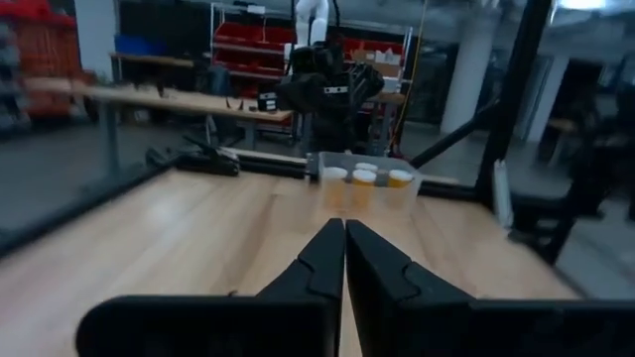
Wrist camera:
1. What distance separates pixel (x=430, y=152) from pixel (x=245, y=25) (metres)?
4.100
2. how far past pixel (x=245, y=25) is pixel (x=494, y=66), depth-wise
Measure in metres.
0.688
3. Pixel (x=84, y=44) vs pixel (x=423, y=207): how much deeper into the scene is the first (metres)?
3.411
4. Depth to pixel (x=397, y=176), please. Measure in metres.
0.643
